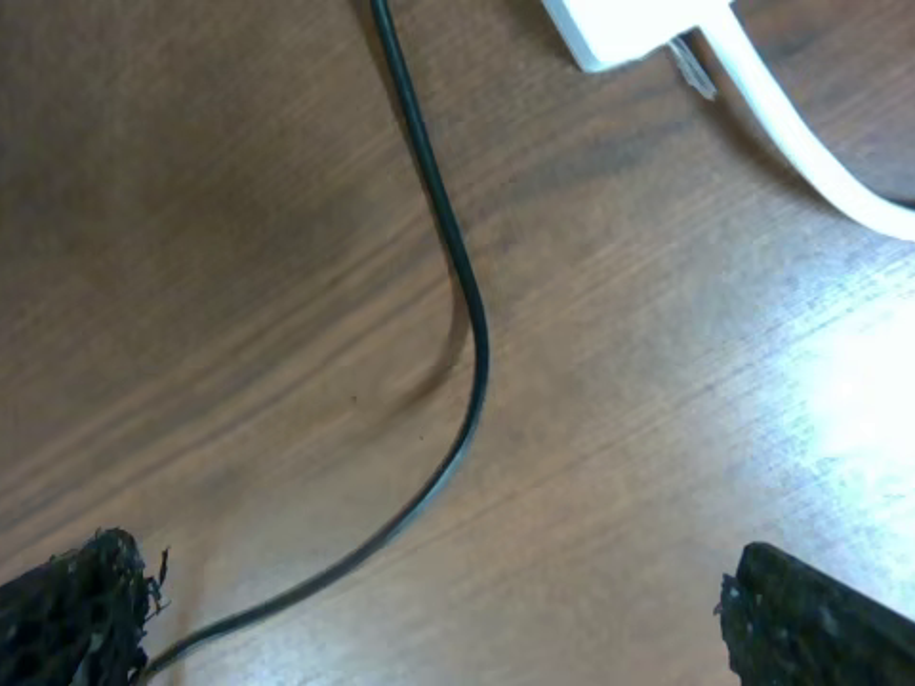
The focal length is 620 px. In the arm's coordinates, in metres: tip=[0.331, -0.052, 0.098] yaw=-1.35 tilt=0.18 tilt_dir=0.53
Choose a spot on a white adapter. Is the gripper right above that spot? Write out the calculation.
White adapter: pixel (614, 29)
Spot straight below the gripper: (463, 364)
Gap right in the image ~ 0.036 m
Gap up in the image ~ 0.092 m
Image right, in the arm's axes = (cos(yaw), sin(yaw)) = (cos(-1.35), sin(-1.35)) = (0.219, -0.976)
Image up, in the arm's axes = (-sin(yaw), cos(yaw)) = (0.976, 0.219)
Move = gap right * image right + gap up * image up = 0.036 * (0.219, -0.976) + 0.092 * (0.976, 0.219) = (0.098, -0.015) m
New position = tip + move = (0.331, -0.052) + (0.098, -0.015) = (0.429, -0.067) m
Length of the move = sqrt(0.098**2 + (-0.015)**2) = 0.099 m
Lined up (within 0.02 m)? 0.099 >= 0.02, so no
